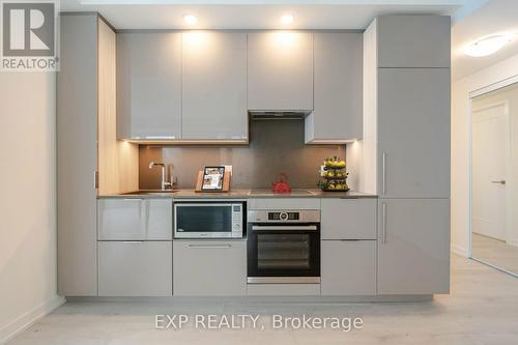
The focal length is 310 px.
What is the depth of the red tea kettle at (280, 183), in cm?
287.7
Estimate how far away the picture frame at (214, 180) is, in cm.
305.7
